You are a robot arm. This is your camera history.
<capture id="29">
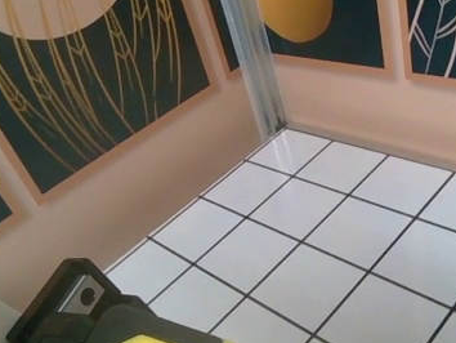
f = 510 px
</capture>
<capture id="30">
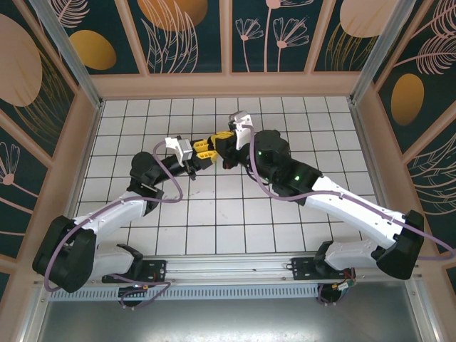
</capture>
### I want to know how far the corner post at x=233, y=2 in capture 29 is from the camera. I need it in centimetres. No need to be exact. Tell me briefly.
It's roughly 79 cm from the lens.

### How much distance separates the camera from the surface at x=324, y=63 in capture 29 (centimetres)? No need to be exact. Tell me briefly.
Its depth is about 77 cm.

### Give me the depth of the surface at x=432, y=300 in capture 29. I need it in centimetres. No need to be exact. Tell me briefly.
The depth is 50 cm.

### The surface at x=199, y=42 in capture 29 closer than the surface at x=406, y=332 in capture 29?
no

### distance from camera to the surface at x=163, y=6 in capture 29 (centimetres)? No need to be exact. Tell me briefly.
It's about 74 cm away.

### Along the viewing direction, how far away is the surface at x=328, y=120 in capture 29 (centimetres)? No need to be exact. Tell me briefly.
83 cm.

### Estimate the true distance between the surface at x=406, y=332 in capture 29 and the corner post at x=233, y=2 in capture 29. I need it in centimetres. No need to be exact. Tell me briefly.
My estimate is 55 cm.

